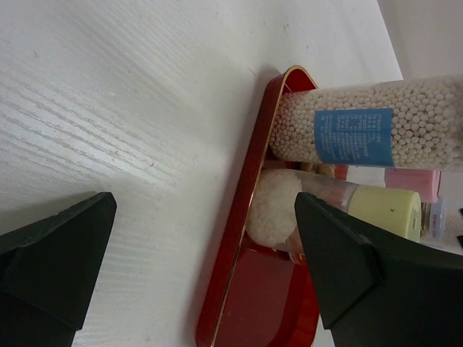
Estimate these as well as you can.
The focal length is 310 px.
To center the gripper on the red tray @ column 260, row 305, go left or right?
It's right for the red tray @ column 260, row 305.
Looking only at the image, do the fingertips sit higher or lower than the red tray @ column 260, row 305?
The fingertips are higher in the image.
